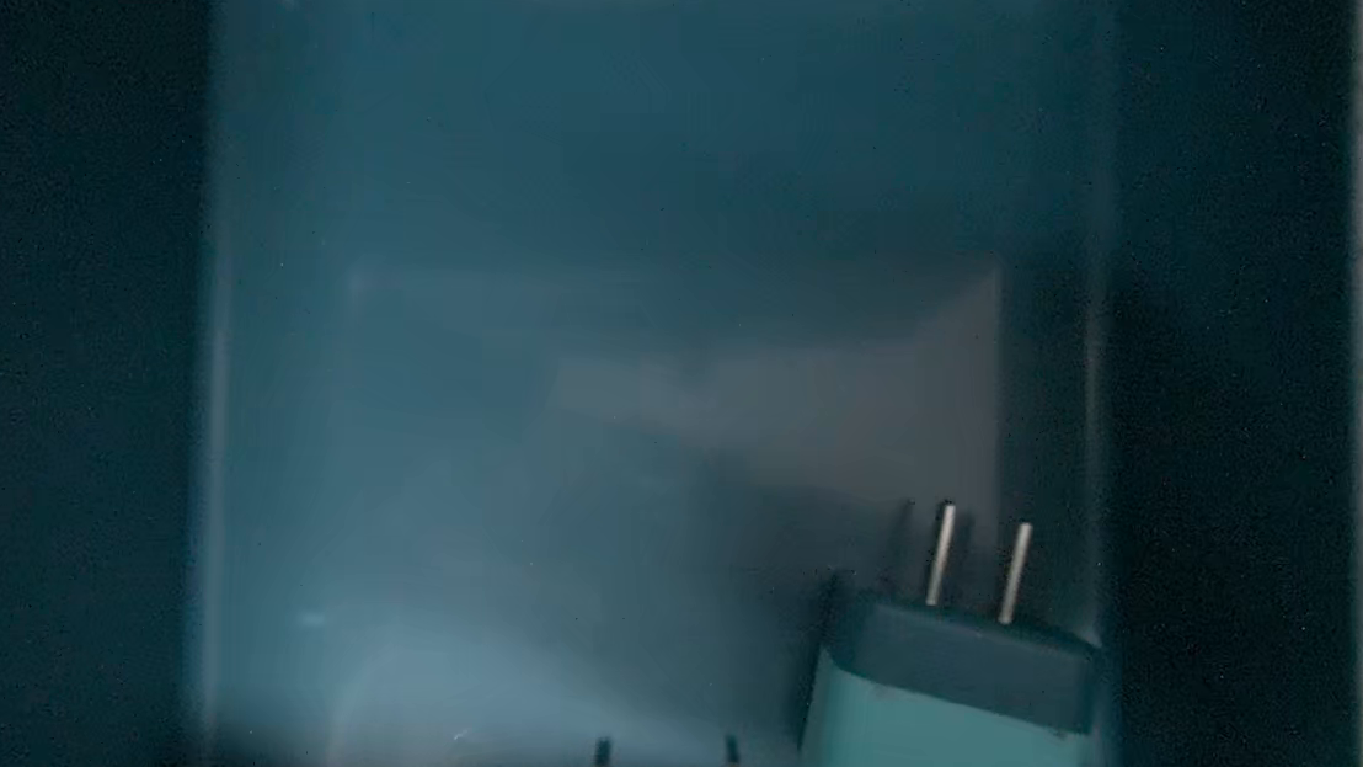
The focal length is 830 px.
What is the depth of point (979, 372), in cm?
16.1
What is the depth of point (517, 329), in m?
0.165
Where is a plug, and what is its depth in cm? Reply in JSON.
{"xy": [952, 704], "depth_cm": 13.1}
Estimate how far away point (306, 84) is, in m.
0.168
